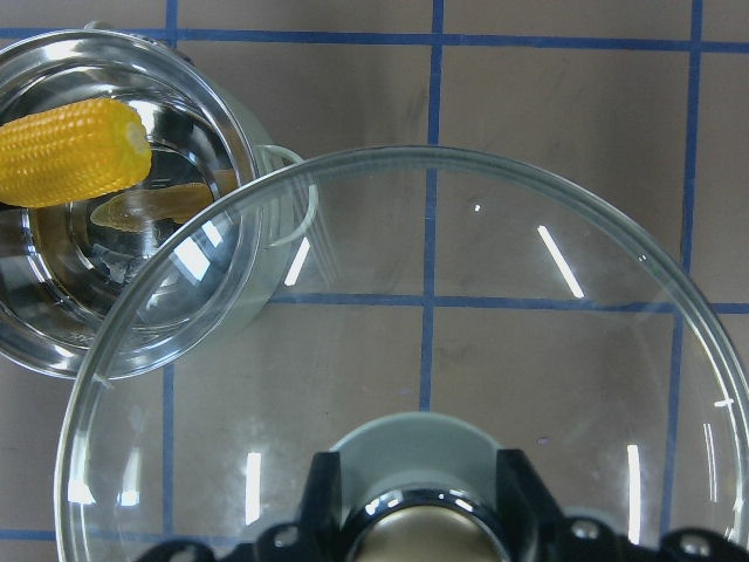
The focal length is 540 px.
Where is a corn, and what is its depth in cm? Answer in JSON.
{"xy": [78, 151], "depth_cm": 31.9}
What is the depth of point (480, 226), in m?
0.498
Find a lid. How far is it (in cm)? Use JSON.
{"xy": [461, 286], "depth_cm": 50.2}
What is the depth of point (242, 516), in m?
0.505
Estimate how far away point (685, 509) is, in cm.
48.3
